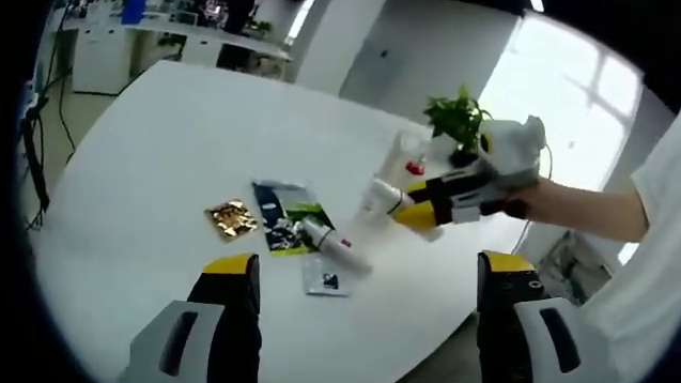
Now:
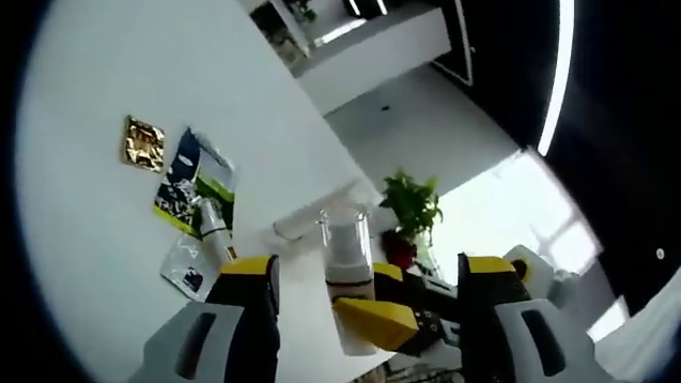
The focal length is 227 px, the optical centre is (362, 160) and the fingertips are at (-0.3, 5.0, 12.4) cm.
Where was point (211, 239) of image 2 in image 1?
[325, 244]
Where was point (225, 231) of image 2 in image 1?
[332, 232]
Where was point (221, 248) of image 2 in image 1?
[337, 246]
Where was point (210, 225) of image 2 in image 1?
[318, 236]
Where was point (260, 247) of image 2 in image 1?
[362, 227]
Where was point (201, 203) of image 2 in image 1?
[302, 225]
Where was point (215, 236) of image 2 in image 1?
[327, 241]
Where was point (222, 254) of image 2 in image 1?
[340, 249]
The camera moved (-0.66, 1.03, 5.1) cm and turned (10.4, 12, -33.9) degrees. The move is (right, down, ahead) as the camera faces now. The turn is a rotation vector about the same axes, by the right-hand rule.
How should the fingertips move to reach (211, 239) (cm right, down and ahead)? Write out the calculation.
In image 1: (325, 244)
Lens distortion: too large to triangulate
Depth ≈ 19.6 cm
Right of the camera ≈ -16.6 cm
Down from the camera ≈ 8.6 cm
Offset = (right, down, depth) - fingertips = (-16.6, 8.6, 19.6) - (-0.3, 5.0, 12.4) = (-16.3, 3.6, 7.2) cm
If I closed now, would that point be between the fingertips? no
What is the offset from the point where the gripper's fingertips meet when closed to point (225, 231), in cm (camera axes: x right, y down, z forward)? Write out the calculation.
In image 1: (332, 232)
Lens distortion: too large to triangulate
Depth ≈ 21.4 cm
Right of the camera ≈ -15.7 cm
Down from the camera ≈ 8.1 cm
Offset = (right, down, depth) - fingertips = (-15.7, 8.1, 21.4) - (-0.3, 5.0, 12.4) = (-15.4, 3.1, 9.0) cm
If I closed now, would that point be between the fingertips? no
